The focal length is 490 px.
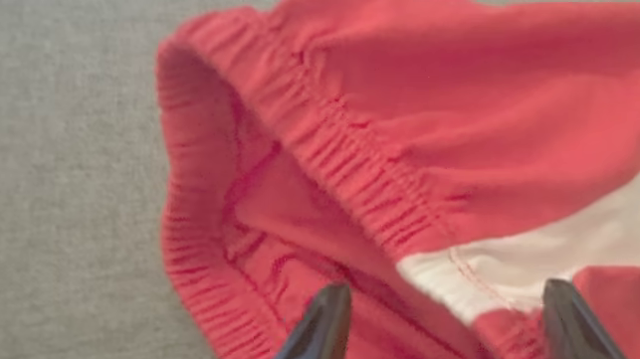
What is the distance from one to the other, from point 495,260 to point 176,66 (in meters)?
0.09

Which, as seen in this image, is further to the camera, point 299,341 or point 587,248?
point 587,248

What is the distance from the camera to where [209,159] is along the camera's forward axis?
0.440ft

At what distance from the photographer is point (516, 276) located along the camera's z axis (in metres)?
0.11

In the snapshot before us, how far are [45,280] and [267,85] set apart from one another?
0.08 meters

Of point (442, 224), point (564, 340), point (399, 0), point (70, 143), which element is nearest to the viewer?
point (564, 340)

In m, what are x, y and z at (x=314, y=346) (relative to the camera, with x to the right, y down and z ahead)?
(-0.001, 0.029, 0.085)

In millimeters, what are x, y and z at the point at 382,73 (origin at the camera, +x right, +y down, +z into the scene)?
(16, -27, 127)

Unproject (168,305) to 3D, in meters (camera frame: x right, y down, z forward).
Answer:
(-0.040, 0.035, 0.142)

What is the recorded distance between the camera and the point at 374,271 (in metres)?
0.12

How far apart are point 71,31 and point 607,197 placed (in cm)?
18.9

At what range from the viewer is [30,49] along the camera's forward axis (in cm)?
19.5

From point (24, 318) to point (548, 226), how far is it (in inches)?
5.37

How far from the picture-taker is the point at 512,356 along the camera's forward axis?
8.9cm

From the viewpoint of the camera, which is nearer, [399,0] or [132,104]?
[399,0]

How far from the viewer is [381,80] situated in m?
0.13

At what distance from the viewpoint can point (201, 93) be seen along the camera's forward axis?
0.419 feet

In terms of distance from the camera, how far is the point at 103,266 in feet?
0.49

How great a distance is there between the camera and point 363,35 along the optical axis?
0.12 meters

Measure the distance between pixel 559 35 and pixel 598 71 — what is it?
20mm

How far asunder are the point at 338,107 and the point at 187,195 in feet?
0.15

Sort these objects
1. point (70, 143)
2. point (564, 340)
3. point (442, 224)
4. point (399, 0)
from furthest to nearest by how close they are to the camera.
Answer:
point (70, 143)
point (399, 0)
point (442, 224)
point (564, 340)

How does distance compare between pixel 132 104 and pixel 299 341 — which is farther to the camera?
pixel 132 104
